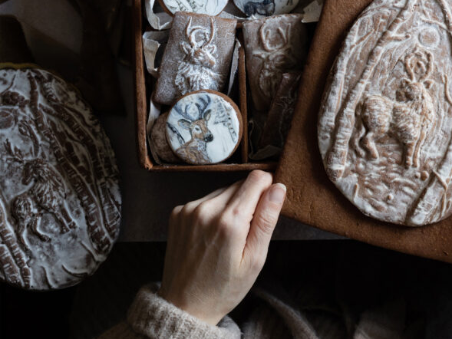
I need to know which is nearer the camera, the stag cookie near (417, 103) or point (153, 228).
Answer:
the stag cookie near (417, 103)
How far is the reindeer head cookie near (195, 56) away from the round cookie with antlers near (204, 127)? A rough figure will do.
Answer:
~6 cm
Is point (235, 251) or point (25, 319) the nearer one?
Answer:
point (235, 251)
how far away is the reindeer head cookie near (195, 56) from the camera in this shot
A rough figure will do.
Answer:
~68 cm
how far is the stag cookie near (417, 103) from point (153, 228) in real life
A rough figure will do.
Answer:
~27 cm
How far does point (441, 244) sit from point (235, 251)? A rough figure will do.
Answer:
~16 cm
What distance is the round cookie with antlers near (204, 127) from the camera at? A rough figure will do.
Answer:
~66 cm
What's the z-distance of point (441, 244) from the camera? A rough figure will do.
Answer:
~66 cm
